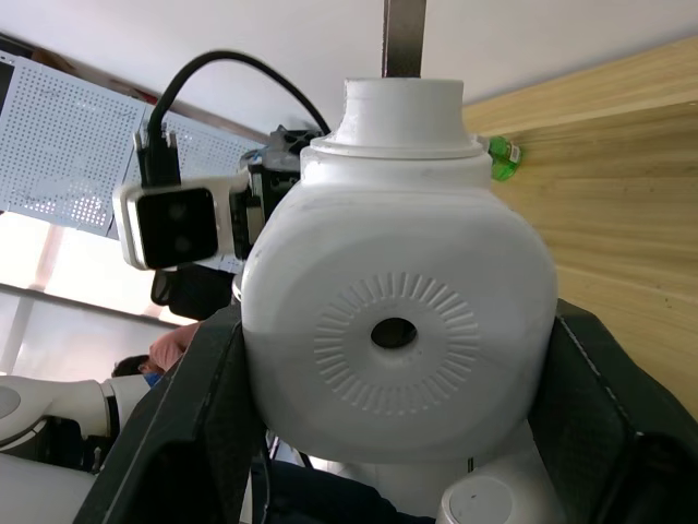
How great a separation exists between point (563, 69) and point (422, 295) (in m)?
0.50

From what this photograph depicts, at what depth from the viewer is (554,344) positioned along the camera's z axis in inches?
3.07

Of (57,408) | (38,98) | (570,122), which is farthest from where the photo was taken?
(38,98)

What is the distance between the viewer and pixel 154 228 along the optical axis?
0.21m

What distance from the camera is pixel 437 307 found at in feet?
0.24

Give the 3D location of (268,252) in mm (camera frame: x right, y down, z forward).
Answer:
(-14, -2, 72)

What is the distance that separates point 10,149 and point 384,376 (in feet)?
5.21

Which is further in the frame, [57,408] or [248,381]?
[57,408]

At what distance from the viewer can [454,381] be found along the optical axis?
0.259 feet

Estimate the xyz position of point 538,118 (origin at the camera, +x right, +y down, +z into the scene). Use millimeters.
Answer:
(201, -156, 449)

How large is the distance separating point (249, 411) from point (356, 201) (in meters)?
0.04

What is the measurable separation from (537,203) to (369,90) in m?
0.39

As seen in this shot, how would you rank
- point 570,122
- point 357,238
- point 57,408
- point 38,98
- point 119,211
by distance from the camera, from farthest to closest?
point 38,98 → point 570,122 → point 57,408 → point 119,211 → point 357,238

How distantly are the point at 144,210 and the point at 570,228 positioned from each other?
334 mm

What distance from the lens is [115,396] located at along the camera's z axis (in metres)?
0.32

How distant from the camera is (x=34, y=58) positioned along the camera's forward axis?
119.5 cm

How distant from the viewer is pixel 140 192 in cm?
20.8

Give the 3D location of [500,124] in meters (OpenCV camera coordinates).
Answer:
(0.181, -0.169, 0.510)

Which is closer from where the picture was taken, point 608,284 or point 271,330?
point 271,330

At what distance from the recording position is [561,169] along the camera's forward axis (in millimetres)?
398

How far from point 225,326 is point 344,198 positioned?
34mm

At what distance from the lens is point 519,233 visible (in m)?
0.07
